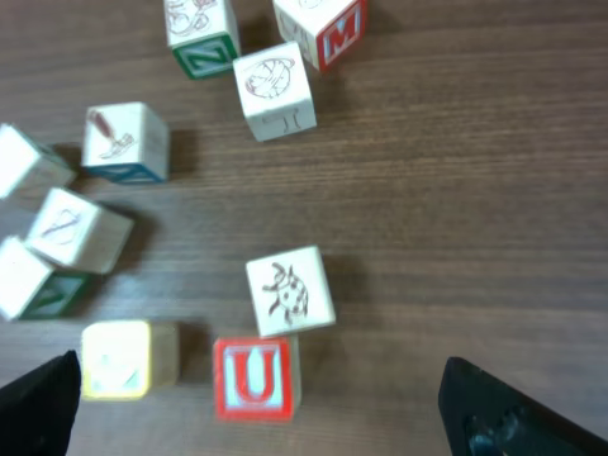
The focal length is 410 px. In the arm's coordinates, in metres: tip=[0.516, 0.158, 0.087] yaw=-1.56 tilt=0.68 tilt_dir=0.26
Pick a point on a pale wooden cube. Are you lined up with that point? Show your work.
Pale wooden cube: pixel (270, 71)
Spot straight below the gripper: (291, 356)
Error right in the picture ≈ -0.009 m
Error up in the picture ≈ 0.121 m
Picture right, in the arm's axes = (cos(yaw), sin(yaw)) = (cos(-1.56), sin(-1.56)) = (0.011, -1.000)
Picture up, in the arm's axes = (-sin(yaw), cos(yaw)) = (1.000, 0.011)
Move = error right * picture right + error up * picture up = -0.009 * (0.011, -1.000) + 0.121 * (1.000, 0.011) = (0.121, 0.010) m
Goal = tip + move = (0.516, 0.158) + (0.121, 0.010) = (0.637, 0.168) m
Distance to move = sqrt(0.121^2 + 0.010^2) = 0.121 m
Lined up (within 0.02 m)? 0.121 >= 0.02, so no
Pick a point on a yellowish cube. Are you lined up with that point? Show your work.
Yellowish cube: pixel (129, 352)
Spot straight below the gripper: (291, 356)
Error right in the picture ≈ -0.067 m
Error up in the picture ≈ -0.001 m
Picture right, in the arm's axes = (cos(yaw), sin(yaw)) = (cos(-1.56), sin(-1.56)) = (0.011, -1.000)
Picture up, in the arm's axes = (-sin(yaw), cos(yaw)) = (1.000, 0.011)
Move = error right * picture right + error up * picture up = -0.067 * (0.011, -1.000) + (-0.001) * (1.000, 0.011) = (-0.002, 0.067) m
Goal = tip + move = (0.516, 0.158) + (-0.002, 0.067) = (0.514, 0.225) m
Distance to move = sqrt((-0.002)^2 + 0.067^2) = 0.067 m
Lined up (within 0.02 m)? 0.067 >= 0.02, so no
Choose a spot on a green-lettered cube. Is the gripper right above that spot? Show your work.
Green-lettered cube: pixel (203, 25)
Spot straight below the gripper: (291, 356)
Error right in the picture ≈ -0.041 m
Error up in the picture ≈ 0.148 m
Picture right, in the arm's axes = (cos(yaw), sin(yaw)) = (cos(-1.56), sin(-1.56)) = (0.011, -1.000)
Picture up, in the arm's axes = (-sin(yaw), cos(yaw)) = (1.000, 0.011)
Move = error right * picture right + error up * picture up = -0.041 * (0.011, -1.000) + 0.148 * (1.000, 0.011) = (0.148, 0.043) m
Goal = tip + move = (0.516, 0.158) + (0.148, 0.043) = (0.664, 0.201) m
Distance to move = sqrt(0.148^2 + 0.043^2) = 0.154 m
Lined up (within 0.02 m)? 0.154 >= 0.02, so no
